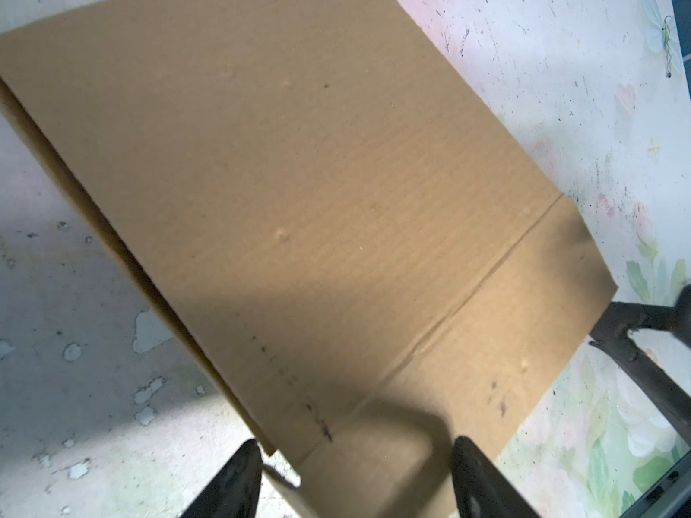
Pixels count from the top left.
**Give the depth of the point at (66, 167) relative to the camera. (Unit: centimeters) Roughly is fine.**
about 9 cm

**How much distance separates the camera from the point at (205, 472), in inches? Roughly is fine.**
about 6 in

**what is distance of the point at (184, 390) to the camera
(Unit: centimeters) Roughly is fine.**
about 14 cm

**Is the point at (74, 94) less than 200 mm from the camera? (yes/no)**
yes

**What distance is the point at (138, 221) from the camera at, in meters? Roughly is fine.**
about 0.09 m

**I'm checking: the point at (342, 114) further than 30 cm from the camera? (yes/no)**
no

